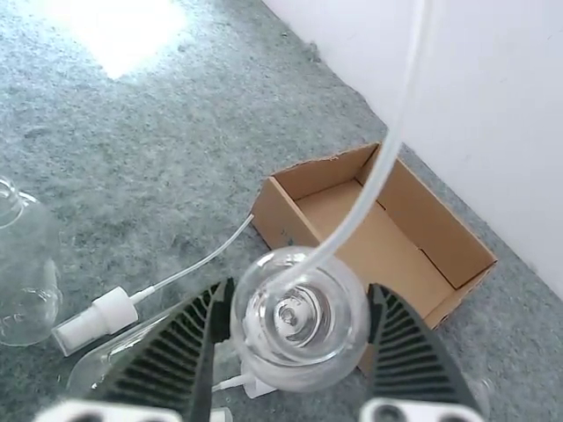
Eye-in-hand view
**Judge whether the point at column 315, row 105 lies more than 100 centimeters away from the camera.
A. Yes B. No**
B. No

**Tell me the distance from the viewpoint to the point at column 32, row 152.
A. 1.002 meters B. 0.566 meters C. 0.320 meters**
C. 0.320 meters

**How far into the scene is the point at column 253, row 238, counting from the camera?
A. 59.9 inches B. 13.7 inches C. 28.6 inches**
B. 13.7 inches

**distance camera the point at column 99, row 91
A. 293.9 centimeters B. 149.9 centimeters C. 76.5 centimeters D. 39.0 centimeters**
D. 39.0 centimeters

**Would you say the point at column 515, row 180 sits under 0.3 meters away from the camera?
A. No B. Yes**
A. No

